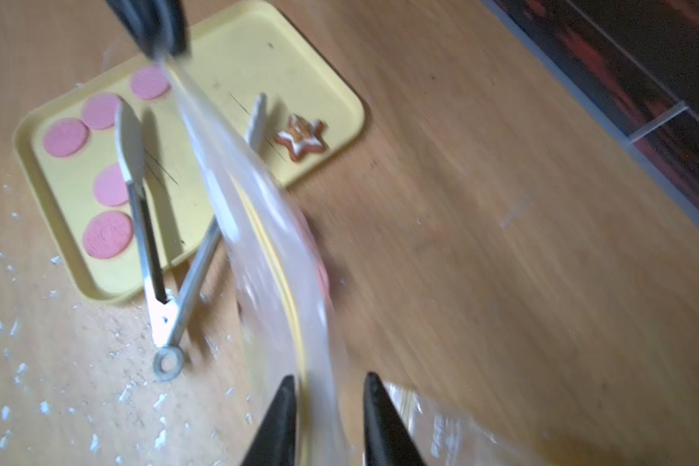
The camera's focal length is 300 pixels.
Could you work out how far sideways the hand needs to shift to line up with the yellow tray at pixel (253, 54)?
=> left by 84 millimeters
For the yellow tray, give the up-or-down offset from the gripper's boresight in the wrist image.
=> up by 93 millimeters
how far do I still have to push forward to be even with the yellow tray
=> about 328 millimeters
